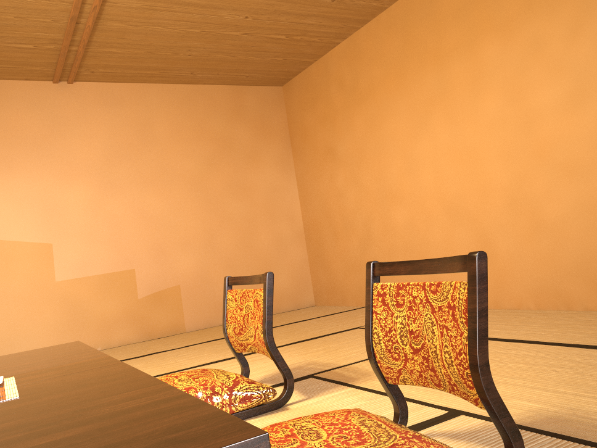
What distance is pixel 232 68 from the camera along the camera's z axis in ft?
17.8

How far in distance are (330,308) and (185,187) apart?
1918 mm

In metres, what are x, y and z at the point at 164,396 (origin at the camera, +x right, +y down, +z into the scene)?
(-0.27, 0.35, 1.09)

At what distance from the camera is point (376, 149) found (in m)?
4.89

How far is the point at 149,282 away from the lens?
524 cm

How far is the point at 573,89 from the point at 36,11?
351 cm

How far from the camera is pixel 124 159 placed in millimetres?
5268

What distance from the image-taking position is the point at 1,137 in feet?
15.7

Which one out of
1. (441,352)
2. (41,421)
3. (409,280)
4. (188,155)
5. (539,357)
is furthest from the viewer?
(188,155)

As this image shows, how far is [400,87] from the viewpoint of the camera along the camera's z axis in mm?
4542

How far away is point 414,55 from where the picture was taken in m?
4.36

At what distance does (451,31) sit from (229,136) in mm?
2630

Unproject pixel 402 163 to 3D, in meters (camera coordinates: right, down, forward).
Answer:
(0.87, -0.50, 4.61)

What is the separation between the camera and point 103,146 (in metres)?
5.19

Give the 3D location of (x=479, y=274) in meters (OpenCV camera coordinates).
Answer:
(0.40, 0.11, 1.22)

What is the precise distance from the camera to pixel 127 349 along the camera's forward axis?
4.71m

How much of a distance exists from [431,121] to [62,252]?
133 inches

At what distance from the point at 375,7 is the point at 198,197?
2.47m

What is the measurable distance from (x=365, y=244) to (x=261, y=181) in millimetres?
1454

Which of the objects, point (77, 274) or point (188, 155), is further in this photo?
point (188, 155)

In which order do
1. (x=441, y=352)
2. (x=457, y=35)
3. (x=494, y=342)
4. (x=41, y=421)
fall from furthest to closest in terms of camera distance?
1. (x=457, y=35)
2. (x=494, y=342)
3. (x=441, y=352)
4. (x=41, y=421)

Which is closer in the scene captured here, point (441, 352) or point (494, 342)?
point (441, 352)

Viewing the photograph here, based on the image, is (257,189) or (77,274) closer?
(77,274)
